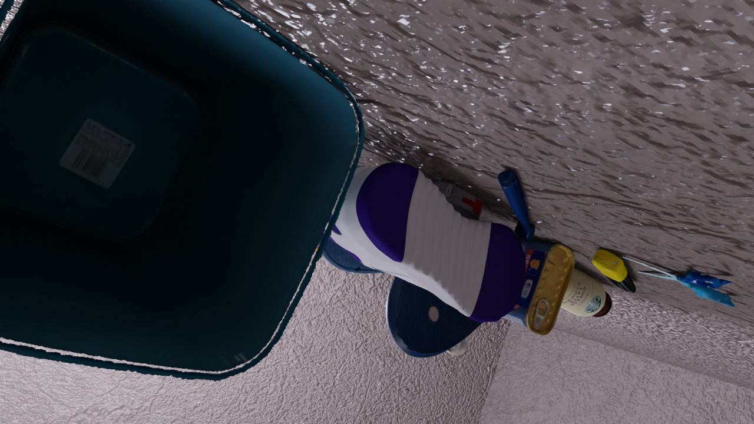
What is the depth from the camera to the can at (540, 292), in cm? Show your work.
Edge pixels: (552, 242), (536, 333)
Real size across the view: about 10.4 cm
Size in pixels = sqrt((552 - 536)^2 + (333 - 242)^2) = 92 px
Focal length: about 540 px
Depth = focal length * real size / size in pixels = 540 * 10.4 / 92 = 61.0 cm
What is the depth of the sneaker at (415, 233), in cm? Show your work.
Edge pixels: (345, 194), (523, 283)
Real size across the view: about 18.1 cm
Size in pixels = sqrt((523 - 345)^2 + (283 - 194)^2) = 199 px
Depth = focal length * real size / size in pixels = 540 * 18.1 / 199 = 49.1 cm
